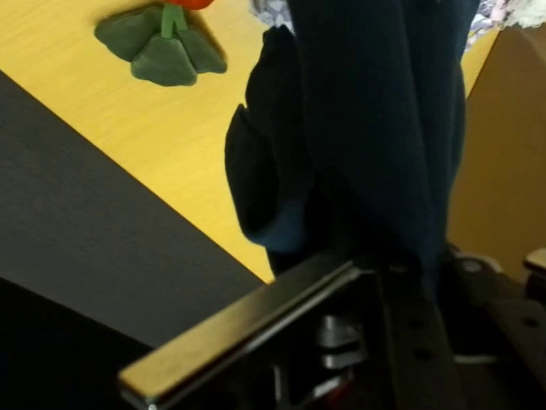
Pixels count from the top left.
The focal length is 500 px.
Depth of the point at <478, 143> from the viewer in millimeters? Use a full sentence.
The scene depth at the point at <478, 143> is 589 millimetres.
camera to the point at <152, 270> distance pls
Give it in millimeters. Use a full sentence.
From where the picture was taken, the point at <152, 270> is about 2223 millimetres away.
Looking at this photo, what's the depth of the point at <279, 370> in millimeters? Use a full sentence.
In camera coordinates, the point at <279, 370> has a depth of 103 millimetres.
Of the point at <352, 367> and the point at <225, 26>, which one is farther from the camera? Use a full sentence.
Looking at the point at <225, 26> and the point at <352, 367>, the one further back is the point at <225, 26>.
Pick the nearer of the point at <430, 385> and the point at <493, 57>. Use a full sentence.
For the point at <430, 385> versus the point at <493, 57>, closer to the camera is the point at <430, 385>.
